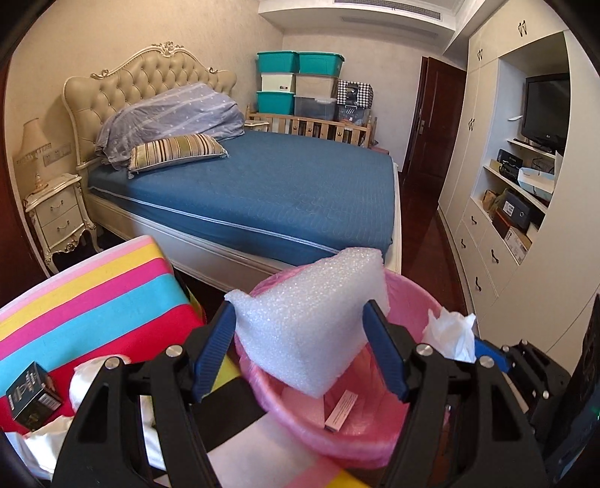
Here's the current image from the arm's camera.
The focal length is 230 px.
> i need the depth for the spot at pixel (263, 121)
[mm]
Its depth is about 3003 mm.
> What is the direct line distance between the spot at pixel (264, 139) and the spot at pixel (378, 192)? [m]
About 1.220 m apart.
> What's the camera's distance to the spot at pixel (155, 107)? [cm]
Maybe 114.4 cm.
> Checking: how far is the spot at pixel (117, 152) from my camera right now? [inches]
The camera is 40.2 in from the spot at pixel (117, 152).
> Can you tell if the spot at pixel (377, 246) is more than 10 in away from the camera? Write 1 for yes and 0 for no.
1
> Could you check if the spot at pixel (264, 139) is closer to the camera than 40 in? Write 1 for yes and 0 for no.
0
